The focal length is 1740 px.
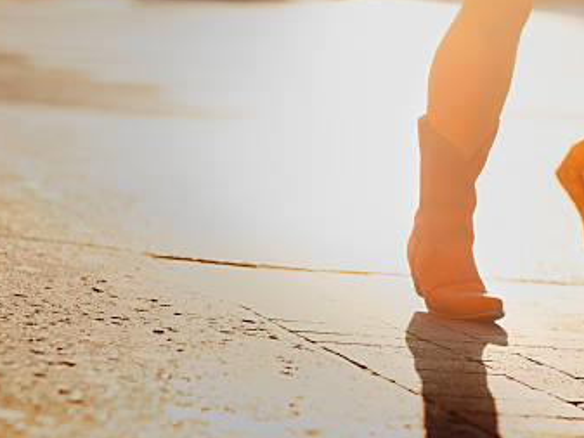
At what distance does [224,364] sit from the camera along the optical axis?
3.04m

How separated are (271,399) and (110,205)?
2.30m

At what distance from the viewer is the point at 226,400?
279 centimetres

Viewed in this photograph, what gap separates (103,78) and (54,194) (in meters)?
5.19

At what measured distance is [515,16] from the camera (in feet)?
12.1

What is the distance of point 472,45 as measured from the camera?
371cm

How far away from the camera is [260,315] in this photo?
355 centimetres

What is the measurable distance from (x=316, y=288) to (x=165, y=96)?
5440 mm

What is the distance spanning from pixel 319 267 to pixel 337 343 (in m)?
1.00

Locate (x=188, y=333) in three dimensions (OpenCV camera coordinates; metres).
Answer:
(-0.19, 0.21, 3.28)

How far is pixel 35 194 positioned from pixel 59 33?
10195 mm

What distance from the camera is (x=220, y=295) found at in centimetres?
374

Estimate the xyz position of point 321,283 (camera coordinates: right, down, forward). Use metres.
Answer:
(0.07, 0.15, 4.09)

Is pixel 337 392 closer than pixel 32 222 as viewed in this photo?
Yes

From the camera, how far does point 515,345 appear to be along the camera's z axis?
11.5 feet

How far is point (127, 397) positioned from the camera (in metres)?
2.74

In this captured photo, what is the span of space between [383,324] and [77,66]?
7.80 m

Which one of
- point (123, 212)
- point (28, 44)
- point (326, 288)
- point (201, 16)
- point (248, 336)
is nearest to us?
point (248, 336)

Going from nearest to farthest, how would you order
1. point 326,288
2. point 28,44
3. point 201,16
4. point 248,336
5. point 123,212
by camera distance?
point 248,336 → point 326,288 → point 123,212 → point 28,44 → point 201,16

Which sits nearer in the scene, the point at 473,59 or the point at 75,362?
the point at 75,362

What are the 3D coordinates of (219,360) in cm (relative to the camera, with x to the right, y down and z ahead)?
(-13, 25, 307)

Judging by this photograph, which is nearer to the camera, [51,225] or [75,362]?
[75,362]

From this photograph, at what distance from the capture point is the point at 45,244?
421cm
